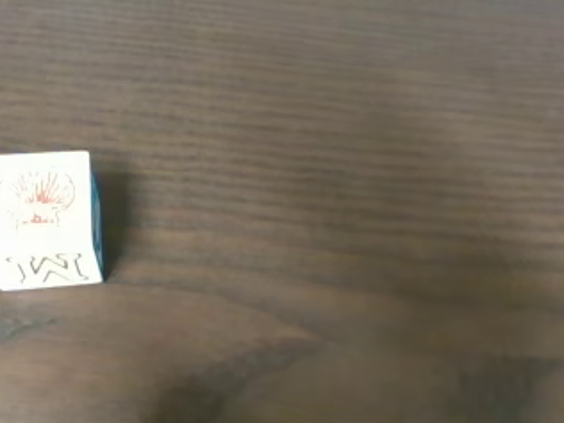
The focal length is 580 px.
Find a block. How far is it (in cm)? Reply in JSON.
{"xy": [38, 243], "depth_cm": 15.0}
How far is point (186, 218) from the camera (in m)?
0.187
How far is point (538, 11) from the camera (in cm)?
24.4
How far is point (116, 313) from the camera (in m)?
0.172
